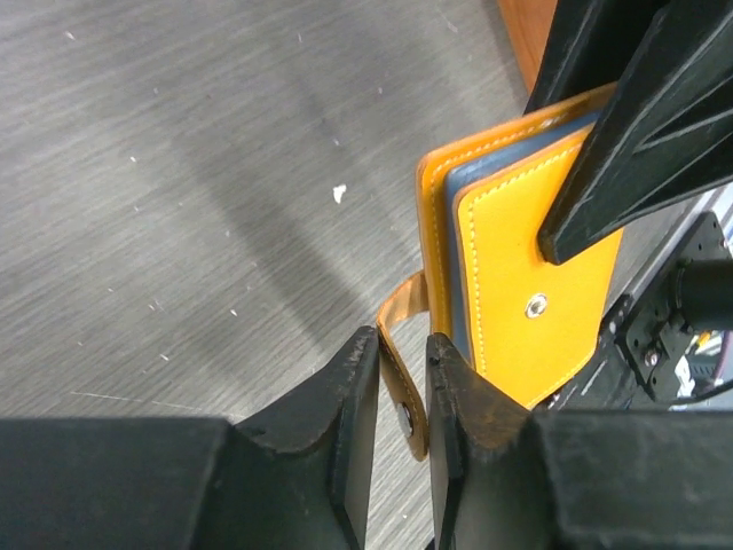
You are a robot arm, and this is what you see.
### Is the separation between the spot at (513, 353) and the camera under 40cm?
Yes.

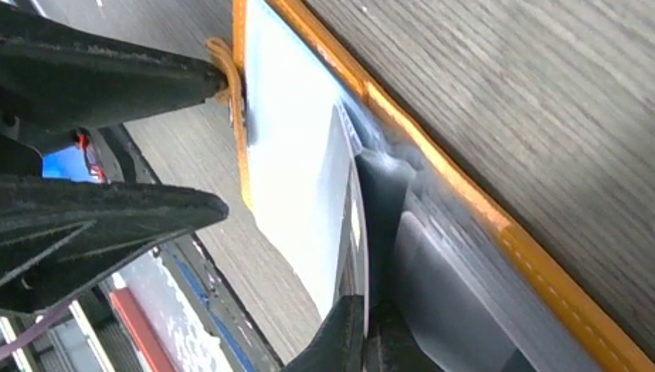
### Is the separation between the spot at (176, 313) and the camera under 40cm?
No.

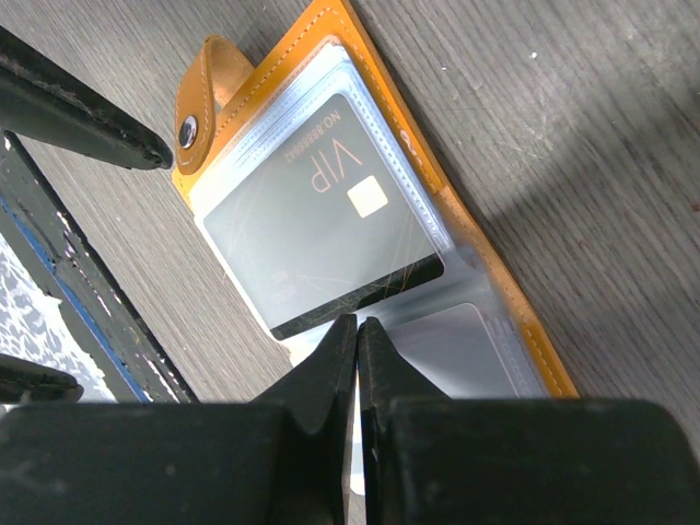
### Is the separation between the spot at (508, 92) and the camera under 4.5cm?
No.

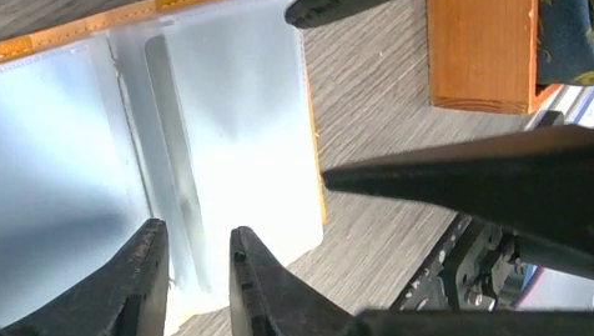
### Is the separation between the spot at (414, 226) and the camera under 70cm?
Yes.

